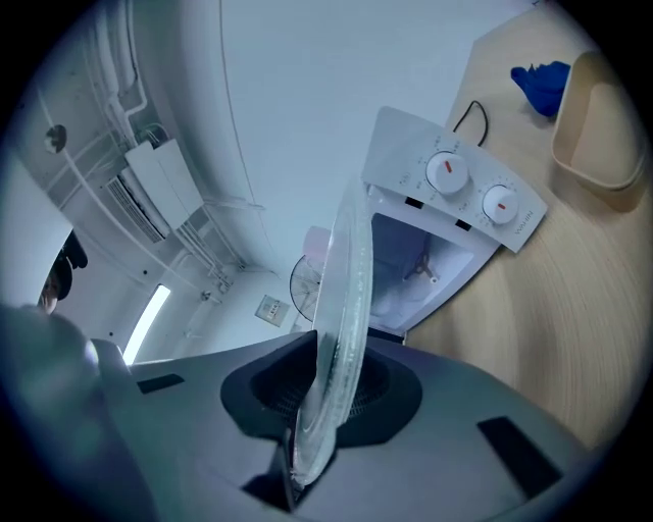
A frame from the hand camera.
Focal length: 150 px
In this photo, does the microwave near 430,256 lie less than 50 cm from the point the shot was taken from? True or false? True.
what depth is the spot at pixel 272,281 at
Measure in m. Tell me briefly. In this image, the depth of the spot at pixel 272,281 is roughly 3.052 m.
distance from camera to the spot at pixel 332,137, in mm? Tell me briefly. The spot at pixel 332,137 has a depth from the camera of 837 mm.
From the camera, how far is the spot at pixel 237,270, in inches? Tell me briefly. From the viewpoint of this photo, the spot at pixel 237,270 is 122.3 in away.
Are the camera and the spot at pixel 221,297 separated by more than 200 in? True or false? False.
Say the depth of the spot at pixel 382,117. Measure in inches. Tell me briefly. The camera sees the spot at pixel 382,117 at a depth of 4.3 in.
